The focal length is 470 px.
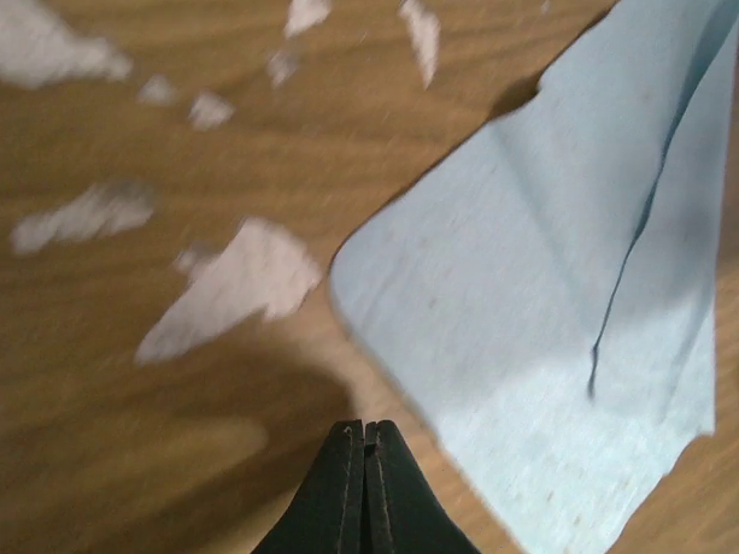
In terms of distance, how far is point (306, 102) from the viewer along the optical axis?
0.085 m

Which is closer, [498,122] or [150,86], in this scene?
[150,86]

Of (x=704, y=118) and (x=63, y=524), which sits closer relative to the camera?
(x=63, y=524)

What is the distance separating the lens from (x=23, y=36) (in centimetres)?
6.6

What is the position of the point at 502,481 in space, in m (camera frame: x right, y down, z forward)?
(0.035, 0.053, 0.123)

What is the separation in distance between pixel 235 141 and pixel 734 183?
153 mm

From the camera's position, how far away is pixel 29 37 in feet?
0.217

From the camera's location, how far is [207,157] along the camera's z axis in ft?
0.259

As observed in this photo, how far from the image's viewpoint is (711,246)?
0.484 ft

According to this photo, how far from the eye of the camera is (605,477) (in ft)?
0.467

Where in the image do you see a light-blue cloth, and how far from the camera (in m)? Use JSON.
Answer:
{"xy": [546, 326], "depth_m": 0.121}

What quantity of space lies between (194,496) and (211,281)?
1.62 inches

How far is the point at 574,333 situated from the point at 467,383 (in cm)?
3.6

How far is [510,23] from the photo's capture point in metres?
0.102

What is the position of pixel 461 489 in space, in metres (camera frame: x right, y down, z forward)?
(0.023, 0.053, 0.117)

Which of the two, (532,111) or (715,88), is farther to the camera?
(715,88)

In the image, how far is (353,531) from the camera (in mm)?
60

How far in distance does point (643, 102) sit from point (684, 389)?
0.091 metres
